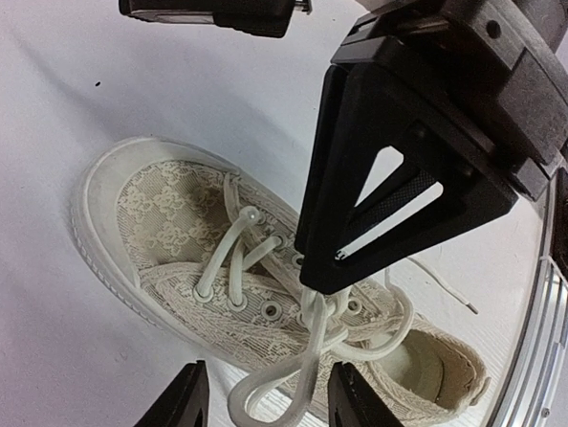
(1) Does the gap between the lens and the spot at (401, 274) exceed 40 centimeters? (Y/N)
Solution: N
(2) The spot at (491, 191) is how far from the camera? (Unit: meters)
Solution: 0.084 meters
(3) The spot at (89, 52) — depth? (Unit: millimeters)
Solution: 212 millimeters
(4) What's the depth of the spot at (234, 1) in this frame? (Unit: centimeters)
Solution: 7.5 centimeters
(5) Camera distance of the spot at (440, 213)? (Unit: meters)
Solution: 0.100 meters
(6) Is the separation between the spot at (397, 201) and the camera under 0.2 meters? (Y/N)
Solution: Y
